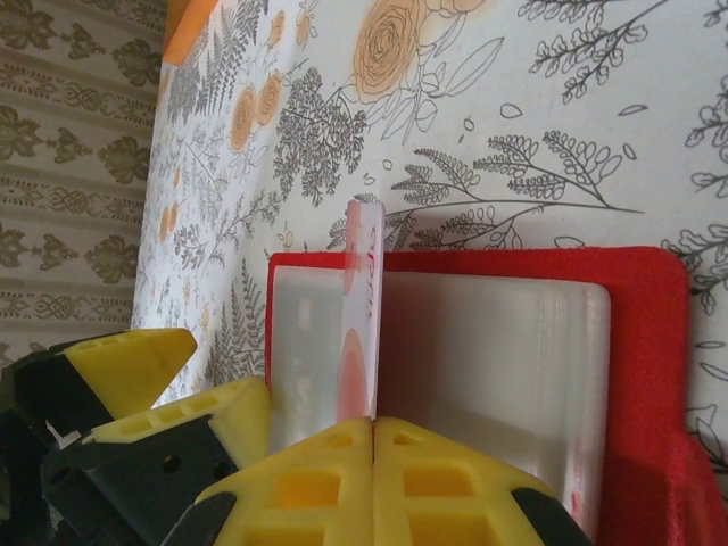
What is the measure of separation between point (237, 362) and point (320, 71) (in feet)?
0.498

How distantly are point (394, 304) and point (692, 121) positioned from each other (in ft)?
0.254

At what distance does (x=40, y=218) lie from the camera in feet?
1.853

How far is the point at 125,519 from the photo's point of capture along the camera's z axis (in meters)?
0.134

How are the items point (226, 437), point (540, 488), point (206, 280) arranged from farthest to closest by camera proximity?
point (206, 280)
point (226, 437)
point (540, 488)

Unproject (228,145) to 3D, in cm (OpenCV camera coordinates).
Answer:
(-9.2, -8.4, 29.3)

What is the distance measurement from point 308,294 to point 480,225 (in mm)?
72

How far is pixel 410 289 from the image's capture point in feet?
0.393

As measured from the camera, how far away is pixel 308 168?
0.192 metres

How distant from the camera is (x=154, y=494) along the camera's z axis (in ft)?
0.443

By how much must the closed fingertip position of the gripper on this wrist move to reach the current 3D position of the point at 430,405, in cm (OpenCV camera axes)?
(1.5, -0.3, 1.7)

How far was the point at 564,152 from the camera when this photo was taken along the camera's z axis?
0.094 m

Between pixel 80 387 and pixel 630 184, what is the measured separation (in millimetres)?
256

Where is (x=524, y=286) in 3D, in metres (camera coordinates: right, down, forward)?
(0.033, 0.003, 0.092)

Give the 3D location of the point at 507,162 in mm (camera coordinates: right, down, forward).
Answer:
(33, -26, 106)

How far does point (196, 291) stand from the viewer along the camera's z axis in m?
0.320

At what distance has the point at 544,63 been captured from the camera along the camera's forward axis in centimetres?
10.0

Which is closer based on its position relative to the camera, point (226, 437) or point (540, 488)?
point (540, 488)

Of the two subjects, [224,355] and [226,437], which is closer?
[226,437]

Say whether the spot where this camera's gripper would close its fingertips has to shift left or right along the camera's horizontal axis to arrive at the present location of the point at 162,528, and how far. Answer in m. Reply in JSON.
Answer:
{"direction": "left", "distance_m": 0.065}

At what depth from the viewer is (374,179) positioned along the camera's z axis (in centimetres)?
15.0

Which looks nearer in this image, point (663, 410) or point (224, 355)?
point (663, 410)

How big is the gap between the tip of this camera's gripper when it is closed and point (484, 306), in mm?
38

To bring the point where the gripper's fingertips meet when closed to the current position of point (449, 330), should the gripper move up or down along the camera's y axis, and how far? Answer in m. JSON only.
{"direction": "up", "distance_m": 0.022}

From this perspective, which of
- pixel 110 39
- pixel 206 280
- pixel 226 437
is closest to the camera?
pixel 226 437

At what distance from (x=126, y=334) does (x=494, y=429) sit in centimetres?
22.5

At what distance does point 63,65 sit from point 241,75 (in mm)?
456
